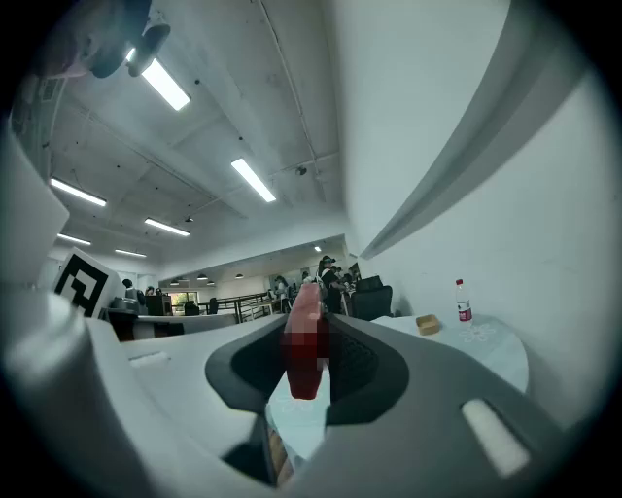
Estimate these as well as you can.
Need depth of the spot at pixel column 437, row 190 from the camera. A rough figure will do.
~2 ft
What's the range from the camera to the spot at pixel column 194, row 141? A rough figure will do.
~6 ft
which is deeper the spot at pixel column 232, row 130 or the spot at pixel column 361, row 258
the spot at pixel column 361, row 258
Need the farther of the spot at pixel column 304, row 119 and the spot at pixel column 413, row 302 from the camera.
the spot at pixel column 304, row 119
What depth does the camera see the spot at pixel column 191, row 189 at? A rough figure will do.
~9 ft
